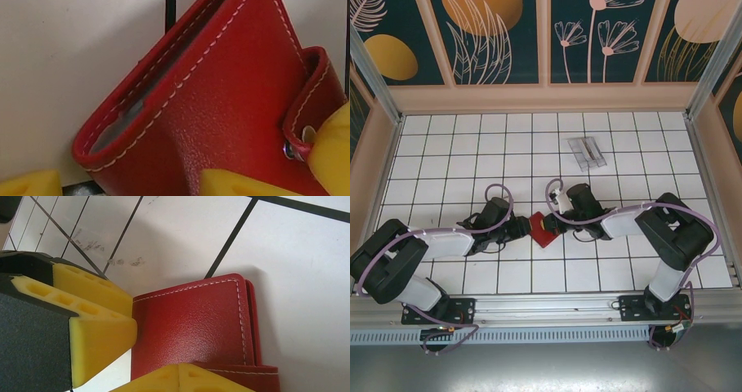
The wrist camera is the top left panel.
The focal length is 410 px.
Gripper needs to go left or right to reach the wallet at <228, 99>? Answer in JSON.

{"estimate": "right"}

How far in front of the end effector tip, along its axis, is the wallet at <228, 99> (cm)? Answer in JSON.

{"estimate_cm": 2.0}

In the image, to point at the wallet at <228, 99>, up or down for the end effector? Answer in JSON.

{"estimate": "up"}

